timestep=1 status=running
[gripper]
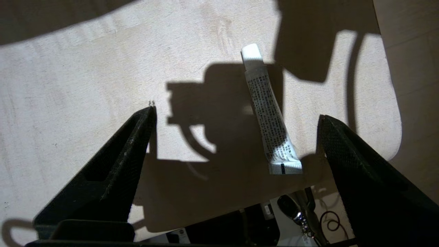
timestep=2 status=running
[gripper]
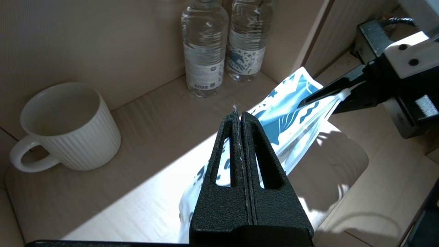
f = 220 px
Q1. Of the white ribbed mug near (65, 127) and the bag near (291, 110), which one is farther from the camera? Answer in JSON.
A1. {"estimate": "white ribbed mug"}

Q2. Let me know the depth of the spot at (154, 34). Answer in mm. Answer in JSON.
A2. {"estimate_mm": 360}

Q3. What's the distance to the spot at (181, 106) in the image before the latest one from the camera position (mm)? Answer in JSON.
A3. {"estimate_mm": 128}

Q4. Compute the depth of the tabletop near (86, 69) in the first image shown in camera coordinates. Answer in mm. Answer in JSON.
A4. {"estimate_mm": 123}

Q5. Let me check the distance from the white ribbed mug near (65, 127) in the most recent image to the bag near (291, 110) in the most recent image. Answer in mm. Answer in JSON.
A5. {"estimate_mm": 304}

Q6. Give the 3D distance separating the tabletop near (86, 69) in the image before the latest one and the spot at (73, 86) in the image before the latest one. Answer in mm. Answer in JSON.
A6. {"estimate_mm": 13}

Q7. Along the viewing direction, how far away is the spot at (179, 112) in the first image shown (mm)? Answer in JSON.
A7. {"estimate_mm": 128}

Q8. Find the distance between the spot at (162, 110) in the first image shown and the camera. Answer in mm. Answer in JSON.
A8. {"estimate_mm": 127}

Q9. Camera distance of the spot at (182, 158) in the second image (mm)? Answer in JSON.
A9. {"estimate_mm": 350}

